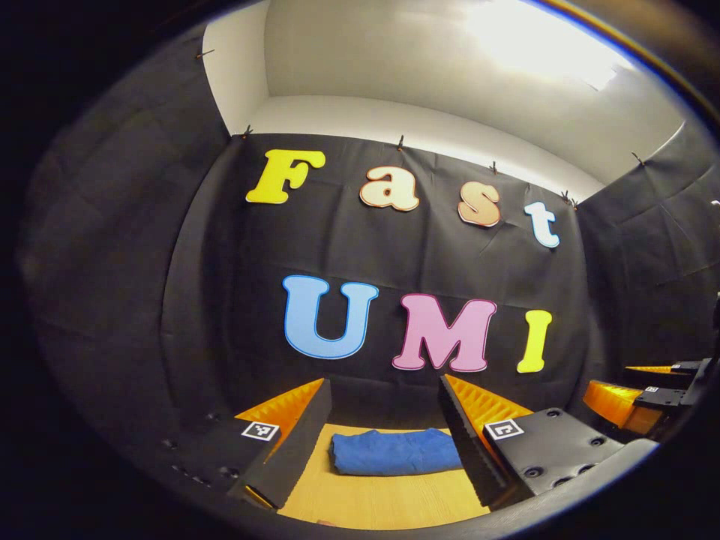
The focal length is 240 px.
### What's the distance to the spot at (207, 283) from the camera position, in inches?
31.0in.

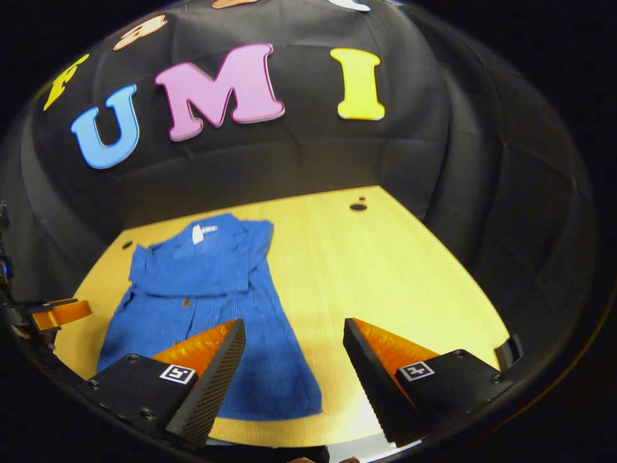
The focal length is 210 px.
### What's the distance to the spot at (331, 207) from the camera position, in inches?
26.1in.

